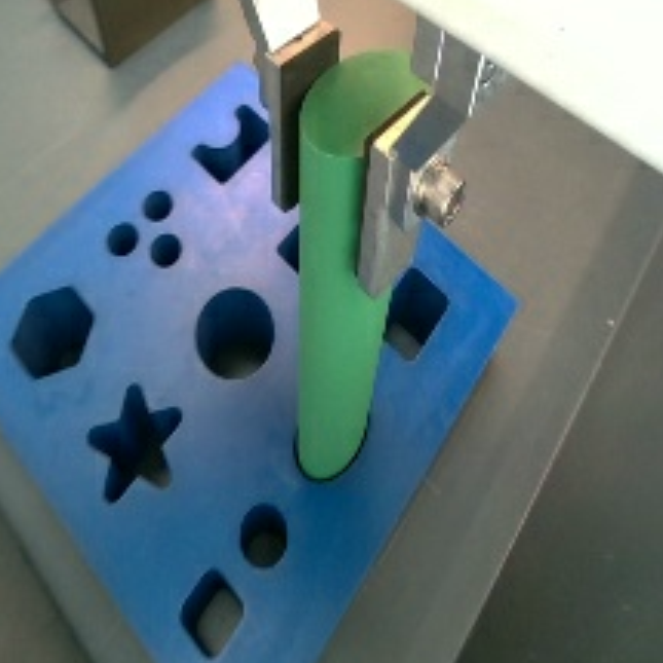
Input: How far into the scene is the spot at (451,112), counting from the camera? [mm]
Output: About 108 mm.
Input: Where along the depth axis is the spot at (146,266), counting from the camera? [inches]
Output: 10.7 in, roughly.
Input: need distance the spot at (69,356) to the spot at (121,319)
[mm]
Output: About 61 mm, straight-line.
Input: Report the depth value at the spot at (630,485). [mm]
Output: 239 mm from the camera.
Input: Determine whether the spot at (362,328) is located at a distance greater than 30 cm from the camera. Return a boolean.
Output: False
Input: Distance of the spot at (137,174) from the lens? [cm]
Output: 29.5 cm.
